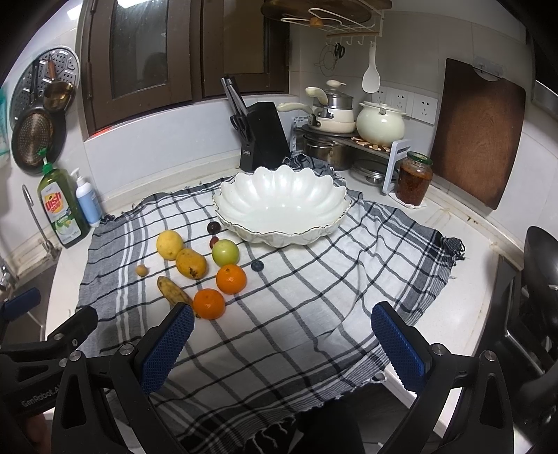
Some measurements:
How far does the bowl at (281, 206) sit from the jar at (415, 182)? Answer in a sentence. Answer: Between the jar at (415, 182) and the bowl at (281, 206), the distance is 38 centimetres.
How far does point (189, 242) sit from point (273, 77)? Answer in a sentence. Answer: Between point (273, 77) and point (189, 242), the distance is 71 centimetres.
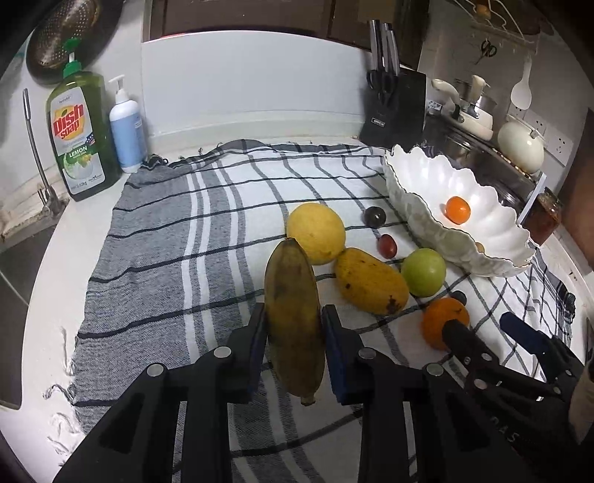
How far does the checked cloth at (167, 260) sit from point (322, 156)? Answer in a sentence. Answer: Between point (322, 156) and the checked cloth at (167, 260), the distance is 32 centimetres.
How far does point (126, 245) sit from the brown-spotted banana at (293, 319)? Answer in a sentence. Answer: Between the brown-spotted banana at (293, 319) and point (126, 245), the distance is 22 centimetres.
